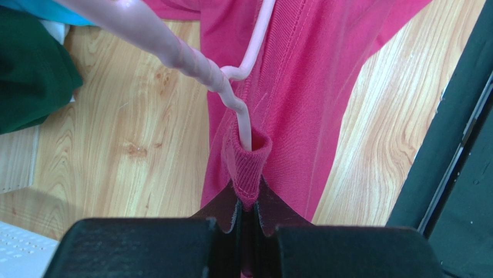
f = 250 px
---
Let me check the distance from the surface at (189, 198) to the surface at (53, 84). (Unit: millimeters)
186
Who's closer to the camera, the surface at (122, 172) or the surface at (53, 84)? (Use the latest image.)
surface at (53, 84)
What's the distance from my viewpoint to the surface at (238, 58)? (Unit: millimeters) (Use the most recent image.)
251
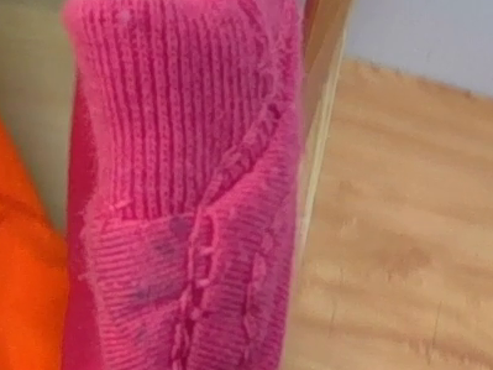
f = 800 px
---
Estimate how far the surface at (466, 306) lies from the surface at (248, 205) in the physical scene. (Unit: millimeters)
517
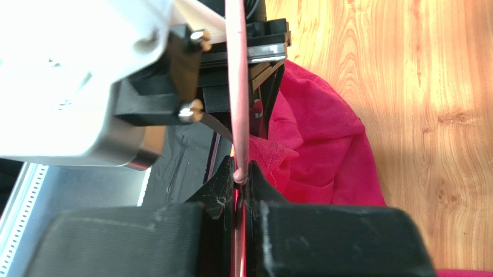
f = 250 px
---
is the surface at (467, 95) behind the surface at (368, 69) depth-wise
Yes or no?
no
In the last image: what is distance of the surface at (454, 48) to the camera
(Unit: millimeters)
303
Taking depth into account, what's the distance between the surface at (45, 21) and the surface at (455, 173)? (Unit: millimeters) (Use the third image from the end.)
447
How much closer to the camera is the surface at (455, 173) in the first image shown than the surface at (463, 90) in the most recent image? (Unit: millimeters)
51
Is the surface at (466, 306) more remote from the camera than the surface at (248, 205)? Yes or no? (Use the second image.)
yes
